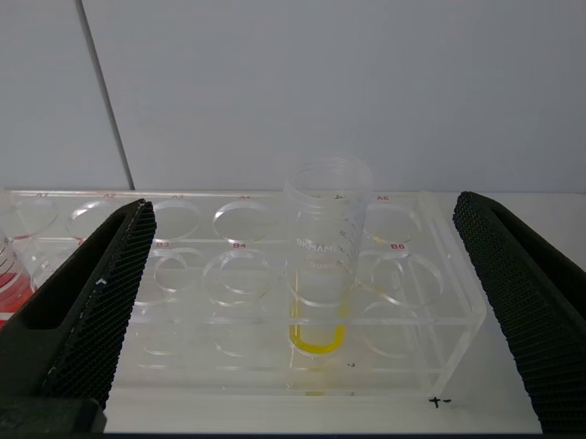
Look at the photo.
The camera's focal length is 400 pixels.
Operator: Estimate the distance between the camera and the little yellow paint at (317, 347). I need it in mm. Reply in plain English.
Robot: In this image, the depth of the little yellow paint at (317, 347) is roughly 185 millimeters.
Operator: Give me the range from the camera to the spot at (519, 264). I need it in mm. Reply in plain English.
Robot: The camera sees the spot at (519, 264) at a depth of 94 millimeters.
Operator: Which lies at the greater depth: the spot at (47, 149) or the spot at (25, 397)? Reply in plain English.
Robot: Of the two, the spot at (47, 149) and the spot at (25, 397), the farther is the spot at (47, 149).
